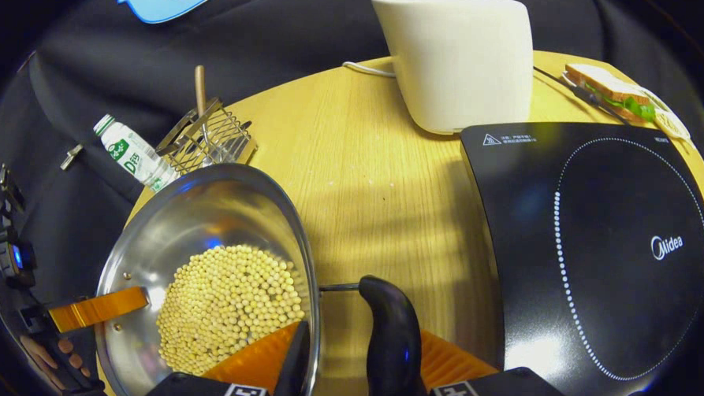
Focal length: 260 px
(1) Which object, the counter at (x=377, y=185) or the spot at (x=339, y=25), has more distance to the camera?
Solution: The spot at (x=339, y=25)
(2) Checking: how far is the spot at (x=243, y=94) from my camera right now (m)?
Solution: Roughly 0.555m
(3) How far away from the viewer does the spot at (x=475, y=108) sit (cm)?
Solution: Roughly 19.4cm
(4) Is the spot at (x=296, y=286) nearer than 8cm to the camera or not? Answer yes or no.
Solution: No
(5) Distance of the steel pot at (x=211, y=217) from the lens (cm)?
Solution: Roughly 22.3cm
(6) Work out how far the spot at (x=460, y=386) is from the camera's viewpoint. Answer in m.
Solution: Roughly 0.054m
